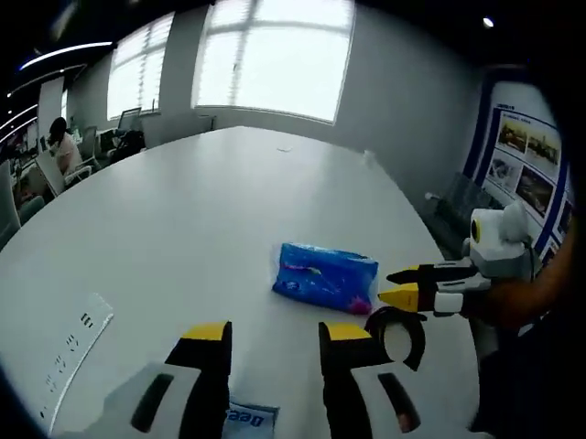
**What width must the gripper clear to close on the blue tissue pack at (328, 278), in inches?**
2.9 in.

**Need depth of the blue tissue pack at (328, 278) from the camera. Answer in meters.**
0.232 m.

